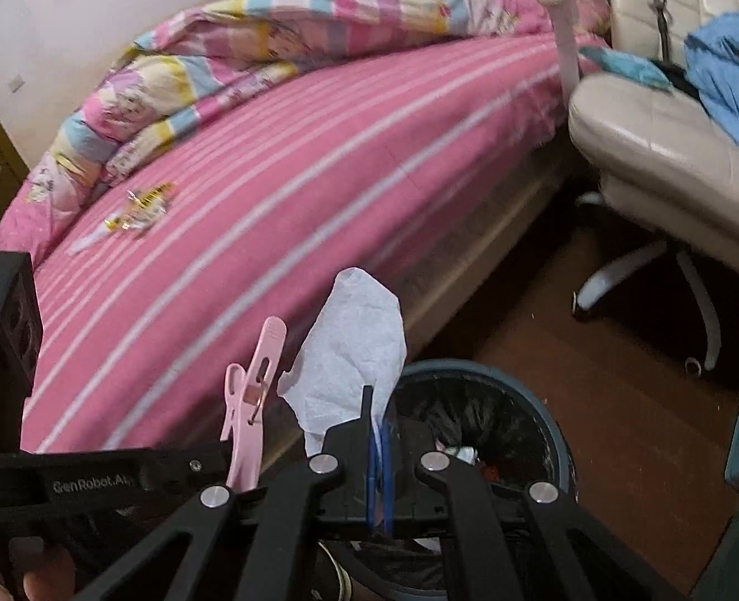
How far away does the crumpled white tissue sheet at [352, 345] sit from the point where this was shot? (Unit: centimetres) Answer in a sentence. It's about 14.4 centimetres away.
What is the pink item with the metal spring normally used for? It is normally used to clip laundry to a line while it dries.
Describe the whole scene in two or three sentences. A black gripper holds a thin white sheet near a round bin lined with a black bag, with a pink peg close by. Behind it is a bed with a pink and white striped sheet and a colourful patterned quilt. A pale padded chair with blue fabric on it stands on the dark floor to the right.
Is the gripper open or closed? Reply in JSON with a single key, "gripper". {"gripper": "closed"}
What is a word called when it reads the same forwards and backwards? A word that reads the same in both directions is called a palindrome.
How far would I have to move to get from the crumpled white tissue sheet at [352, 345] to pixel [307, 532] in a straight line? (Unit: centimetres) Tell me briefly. Around 9.2 centimetres, point to point.
